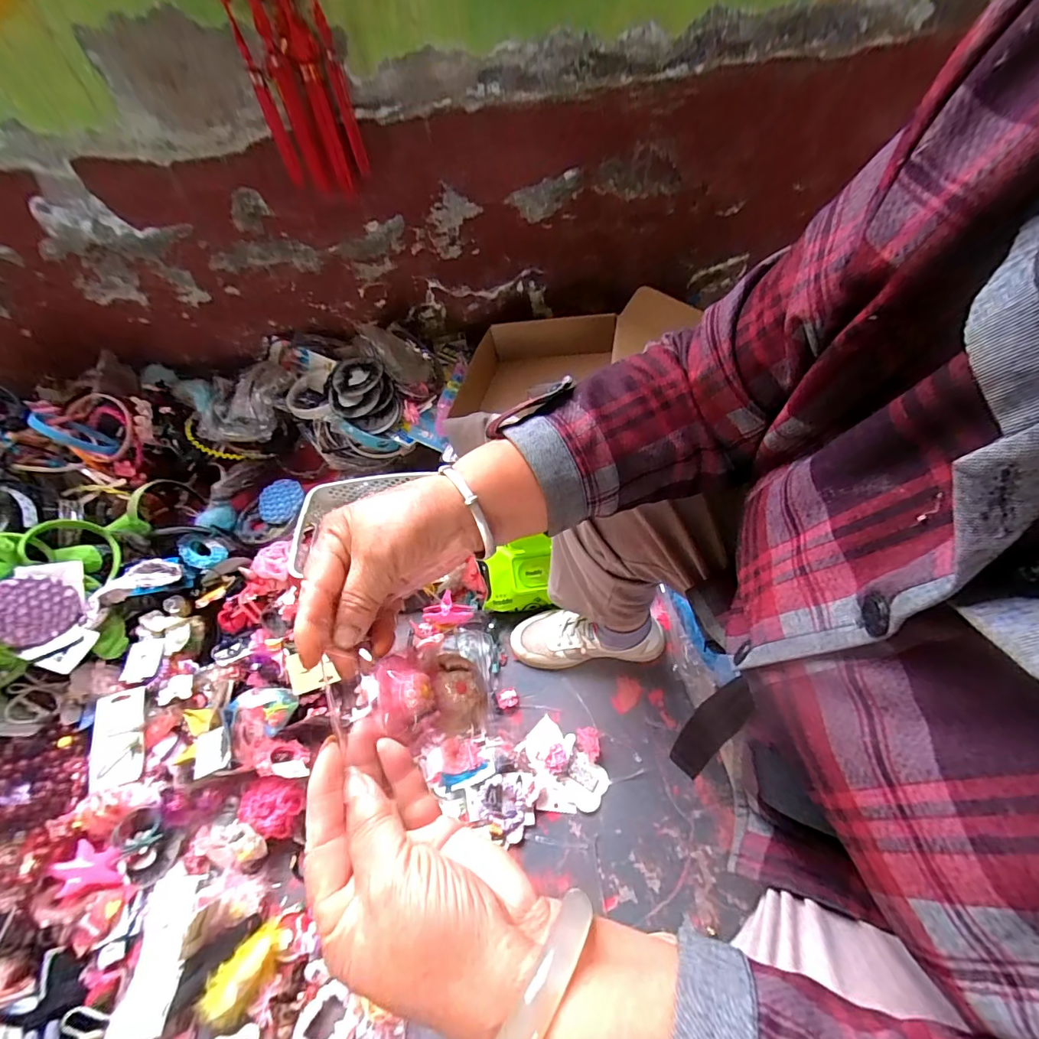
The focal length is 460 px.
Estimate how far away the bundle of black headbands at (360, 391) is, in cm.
85.4
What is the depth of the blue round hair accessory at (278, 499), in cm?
96.1
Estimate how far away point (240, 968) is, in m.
0.532
